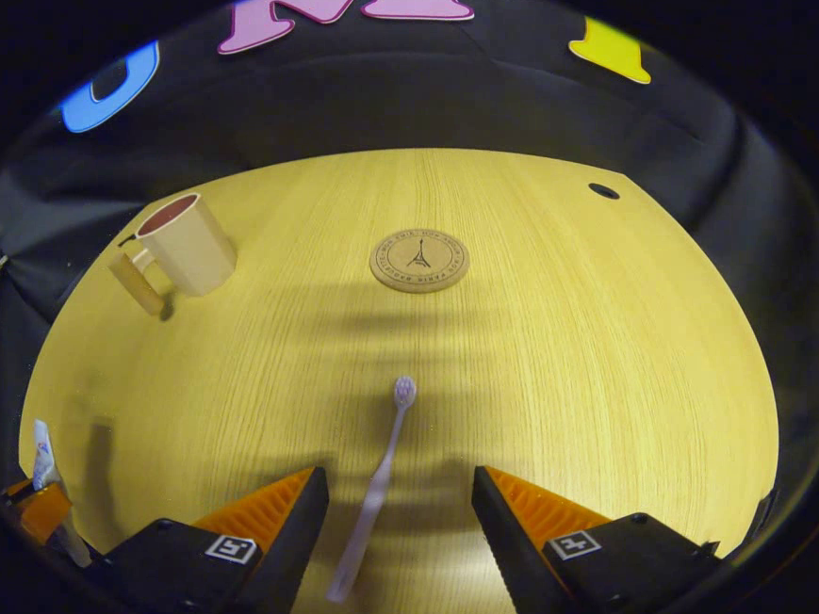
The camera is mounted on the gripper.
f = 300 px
Could you tell me whether the round cork coaster would fit into a gap 5 inches wide? Write 1 for yes and 0 for no.
Answer: 1
For the toothbrush and the round cork coaster, whose distance to the camera is larger?
Answer: the round cork coaster
Give me the range from the camera to the beige cup.
Answer: 8.3 inches
